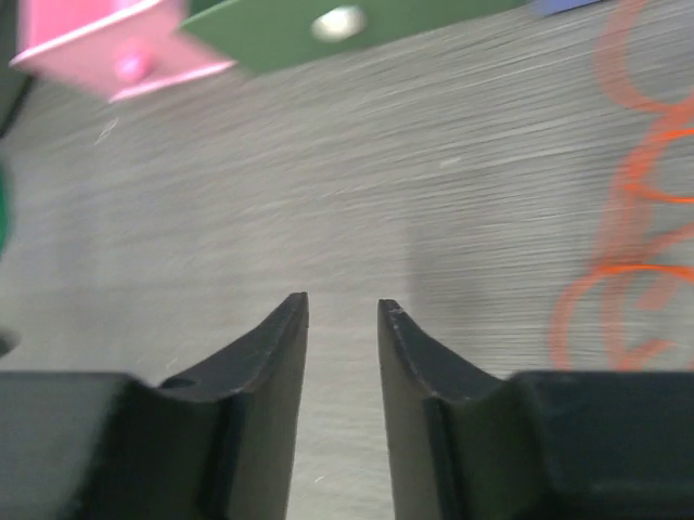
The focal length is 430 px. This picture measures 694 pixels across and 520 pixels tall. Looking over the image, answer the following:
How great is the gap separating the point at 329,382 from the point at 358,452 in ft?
0.140

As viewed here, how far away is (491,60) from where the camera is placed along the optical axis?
22.2 centimetres

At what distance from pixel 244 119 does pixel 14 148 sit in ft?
1.039

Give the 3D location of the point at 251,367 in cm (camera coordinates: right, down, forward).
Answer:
(-1.9, 2.1, 8.4)

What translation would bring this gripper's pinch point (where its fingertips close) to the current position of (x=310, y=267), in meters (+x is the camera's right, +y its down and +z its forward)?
(-0.021, -0.013, 0.118)

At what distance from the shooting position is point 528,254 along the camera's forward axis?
209 millimetres

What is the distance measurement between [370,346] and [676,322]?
0.146m

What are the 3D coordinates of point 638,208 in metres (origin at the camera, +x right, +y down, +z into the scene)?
(0.130, -0.023, 0.189)

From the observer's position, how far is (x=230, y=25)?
0.234 meters

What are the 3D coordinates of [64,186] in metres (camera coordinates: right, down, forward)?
(-0.270, -0.069, 0.399)

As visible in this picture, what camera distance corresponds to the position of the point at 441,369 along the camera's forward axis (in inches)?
3.27

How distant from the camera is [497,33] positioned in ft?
0.728

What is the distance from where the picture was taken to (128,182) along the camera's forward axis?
13.99 inches

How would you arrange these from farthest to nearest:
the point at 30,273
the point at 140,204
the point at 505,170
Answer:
1. the point at 30,273
2. the point at 140,204
3. the point at 505,170

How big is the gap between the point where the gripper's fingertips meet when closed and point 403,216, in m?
0.106

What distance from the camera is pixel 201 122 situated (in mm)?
319

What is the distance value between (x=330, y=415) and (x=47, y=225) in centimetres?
34.6

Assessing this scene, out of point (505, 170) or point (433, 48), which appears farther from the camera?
point (433, 48)

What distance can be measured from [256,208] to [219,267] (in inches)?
2.02

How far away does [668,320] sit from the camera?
18.2 centimetres

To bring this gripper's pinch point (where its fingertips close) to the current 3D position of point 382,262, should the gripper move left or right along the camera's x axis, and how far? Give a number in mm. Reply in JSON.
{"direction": "right", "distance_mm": 22}

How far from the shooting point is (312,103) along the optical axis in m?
0.273

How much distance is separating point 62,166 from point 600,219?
449 millimetres

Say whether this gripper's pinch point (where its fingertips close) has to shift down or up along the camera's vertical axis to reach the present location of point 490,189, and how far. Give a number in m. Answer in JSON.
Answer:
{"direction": "up", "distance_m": 0.054}

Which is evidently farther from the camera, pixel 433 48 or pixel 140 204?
pixel 140 204

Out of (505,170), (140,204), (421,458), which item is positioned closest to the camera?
(421,458)

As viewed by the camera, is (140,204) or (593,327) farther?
(140,204)
